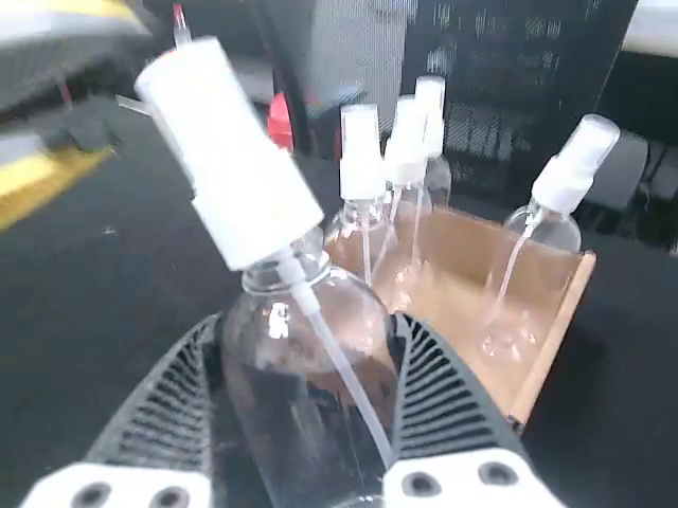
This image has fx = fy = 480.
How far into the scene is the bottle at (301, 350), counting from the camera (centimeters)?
10.6 centimeters.
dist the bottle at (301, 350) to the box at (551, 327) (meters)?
0.182 meters.
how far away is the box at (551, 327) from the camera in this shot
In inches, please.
9.6 inches.
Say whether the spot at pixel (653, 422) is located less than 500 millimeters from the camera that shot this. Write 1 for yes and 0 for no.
1
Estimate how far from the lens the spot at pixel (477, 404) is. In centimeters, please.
9.0 centimeters.
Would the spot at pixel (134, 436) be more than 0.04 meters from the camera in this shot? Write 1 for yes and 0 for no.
1
